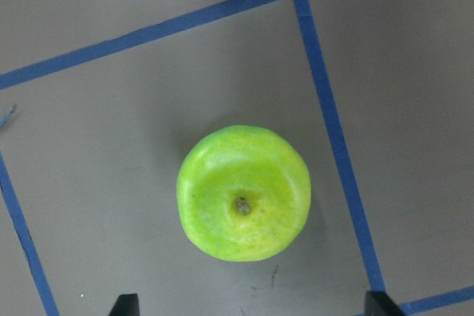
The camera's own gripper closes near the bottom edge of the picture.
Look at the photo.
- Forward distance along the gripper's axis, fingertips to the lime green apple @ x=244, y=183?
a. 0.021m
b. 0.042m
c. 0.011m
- b.
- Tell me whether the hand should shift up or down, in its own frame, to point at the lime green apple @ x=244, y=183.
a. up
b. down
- a.
